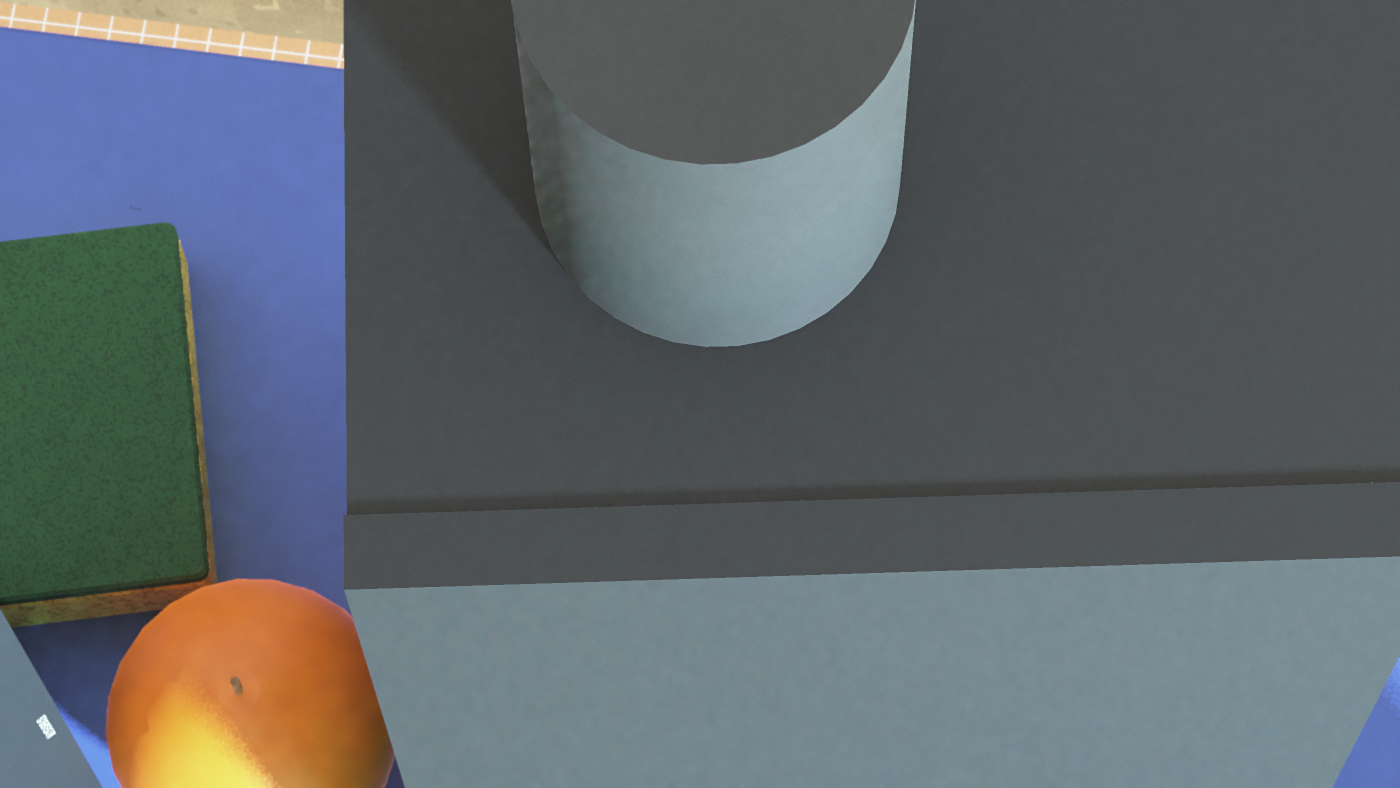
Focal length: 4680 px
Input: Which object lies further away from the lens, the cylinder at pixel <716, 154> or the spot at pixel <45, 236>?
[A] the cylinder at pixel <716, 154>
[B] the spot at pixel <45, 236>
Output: [B]
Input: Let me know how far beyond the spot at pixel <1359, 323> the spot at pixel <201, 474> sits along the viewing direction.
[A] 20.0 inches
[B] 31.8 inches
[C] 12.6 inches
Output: [A]
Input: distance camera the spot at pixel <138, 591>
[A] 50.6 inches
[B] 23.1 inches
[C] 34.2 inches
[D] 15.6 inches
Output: [A]
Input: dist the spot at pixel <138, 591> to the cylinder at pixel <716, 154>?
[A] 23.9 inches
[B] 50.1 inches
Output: [A]
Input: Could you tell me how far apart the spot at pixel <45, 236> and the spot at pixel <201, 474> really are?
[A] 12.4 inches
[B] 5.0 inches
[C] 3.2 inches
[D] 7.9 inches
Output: [C]
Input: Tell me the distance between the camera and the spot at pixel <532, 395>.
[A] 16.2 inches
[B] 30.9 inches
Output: [B]
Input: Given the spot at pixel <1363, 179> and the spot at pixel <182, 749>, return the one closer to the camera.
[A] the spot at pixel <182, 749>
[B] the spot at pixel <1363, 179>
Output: [B]
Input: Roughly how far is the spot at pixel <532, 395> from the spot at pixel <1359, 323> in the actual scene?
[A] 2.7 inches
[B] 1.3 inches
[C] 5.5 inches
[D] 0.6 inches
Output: [C]
